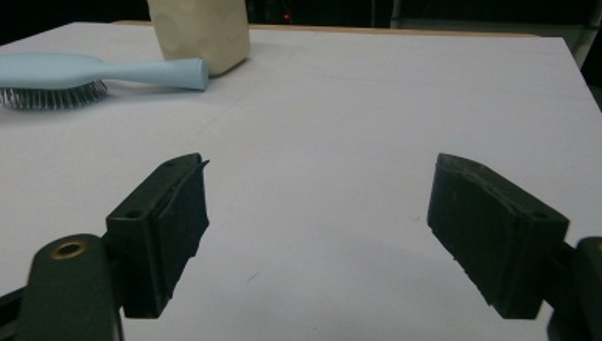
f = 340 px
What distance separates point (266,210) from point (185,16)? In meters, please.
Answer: The distance is about 0.228 meters.
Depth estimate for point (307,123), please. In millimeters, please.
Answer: Somewhere near 267 millimeters.
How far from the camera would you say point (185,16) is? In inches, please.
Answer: 12.4 inches from the camera.
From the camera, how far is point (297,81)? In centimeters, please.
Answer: 33.6 centimeters, roughly.
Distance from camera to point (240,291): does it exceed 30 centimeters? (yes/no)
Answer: no
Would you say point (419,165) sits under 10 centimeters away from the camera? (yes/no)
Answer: no
